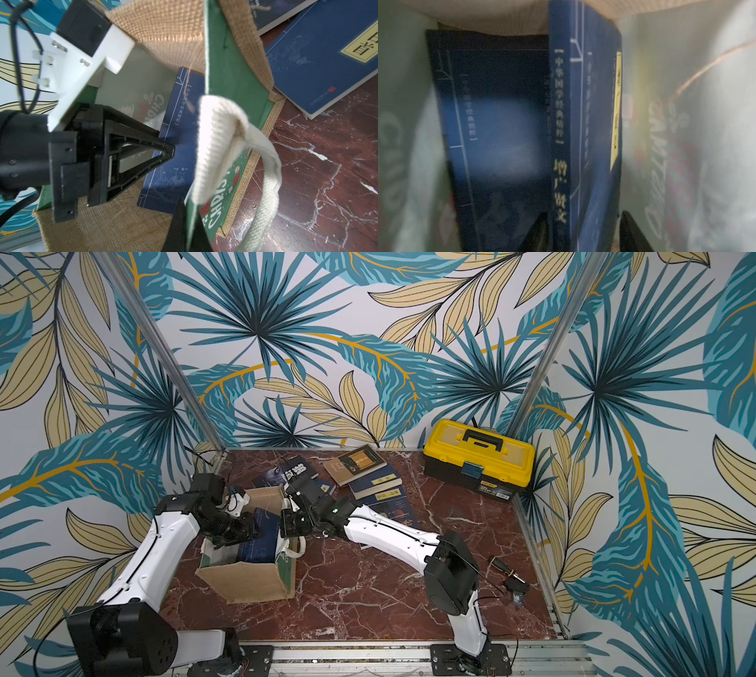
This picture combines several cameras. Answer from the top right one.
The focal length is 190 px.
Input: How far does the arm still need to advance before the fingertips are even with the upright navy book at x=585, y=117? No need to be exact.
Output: 6 mm
